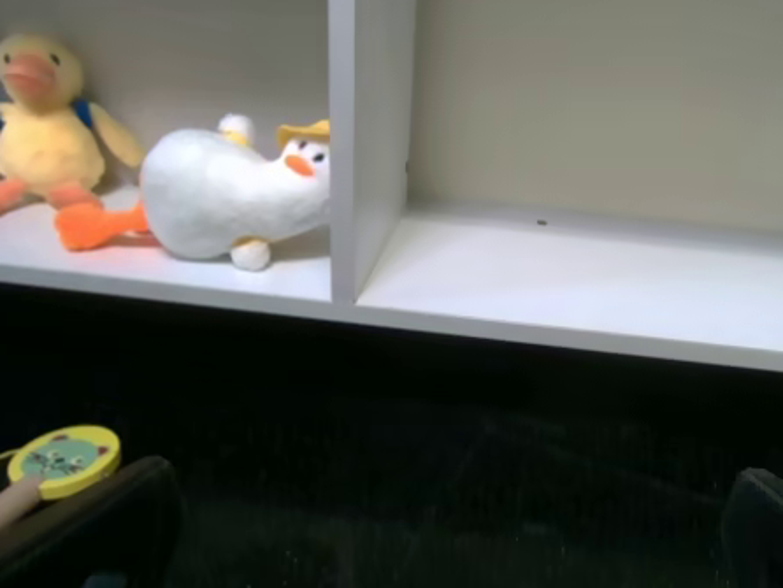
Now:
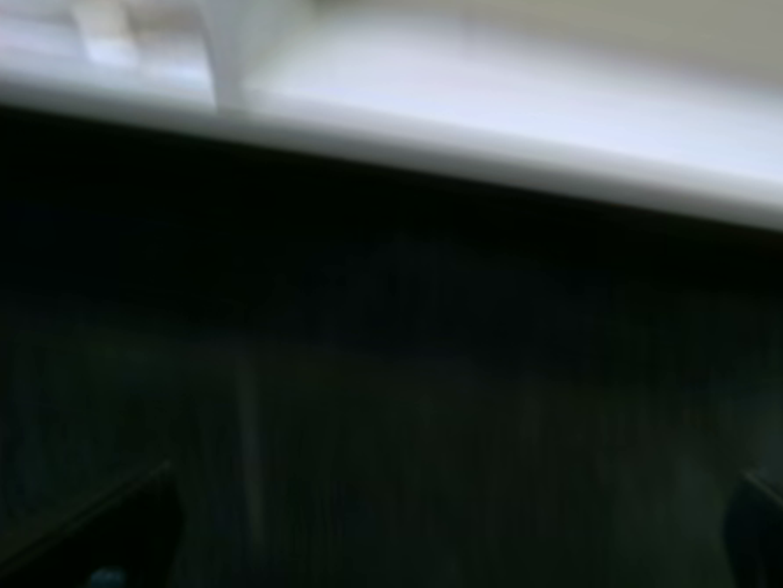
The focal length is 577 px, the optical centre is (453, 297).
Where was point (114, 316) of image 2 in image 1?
[242, 494]
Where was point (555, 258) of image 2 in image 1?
[640, 424]
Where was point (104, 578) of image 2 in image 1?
on the gripper
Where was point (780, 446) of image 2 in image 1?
out of view
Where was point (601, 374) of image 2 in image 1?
[699, 546]
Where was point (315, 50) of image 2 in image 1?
[412, 253]
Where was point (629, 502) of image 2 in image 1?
out of view
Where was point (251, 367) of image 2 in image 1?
[360, 542]
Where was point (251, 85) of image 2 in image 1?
[363, 290]
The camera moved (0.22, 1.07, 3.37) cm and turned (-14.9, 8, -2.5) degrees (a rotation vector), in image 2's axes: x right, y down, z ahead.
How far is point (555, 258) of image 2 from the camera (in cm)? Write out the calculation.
Same point in image 1: (640, 424)
Lens distortion: small
With the camera's turn undone = (640, 424) rotated by (14.9, -8, 2.5) degrees = (549, 276)
Shift in y = 276 - 258 = 18 px
Pixels from centre = 276 - 297 = -21 px
Depth = (focal length * move down - pixels from centre * move ahead) / shift = (577 * 1.07 - (-21) * 3.37) / 18 = (617.39 - (-70.77)) / 18 = 688.16 / 18 = 38.2 cm
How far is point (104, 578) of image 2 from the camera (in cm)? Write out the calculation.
Same point in image 1: it moves with the camera, so can't triangulate
Estimated depth ≈ 7.7 cm
